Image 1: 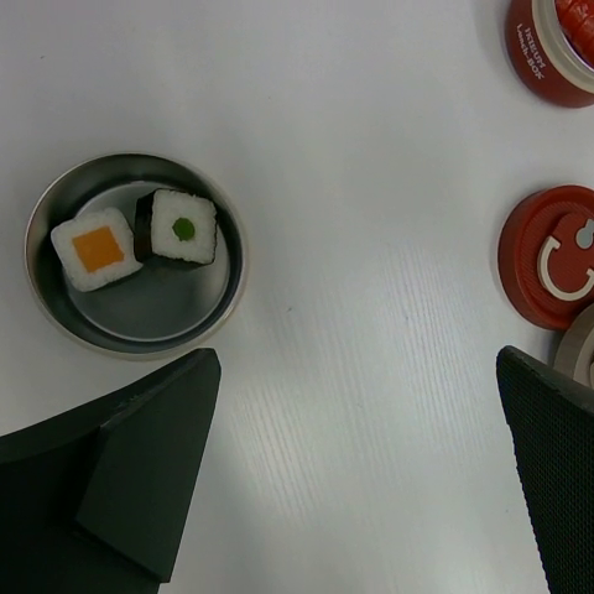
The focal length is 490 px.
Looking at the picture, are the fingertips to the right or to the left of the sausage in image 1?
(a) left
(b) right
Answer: a
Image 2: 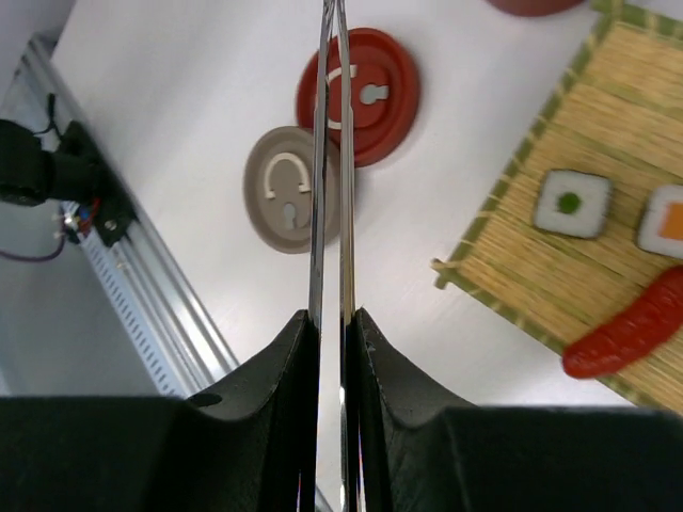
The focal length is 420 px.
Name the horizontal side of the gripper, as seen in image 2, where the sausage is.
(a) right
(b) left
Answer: a
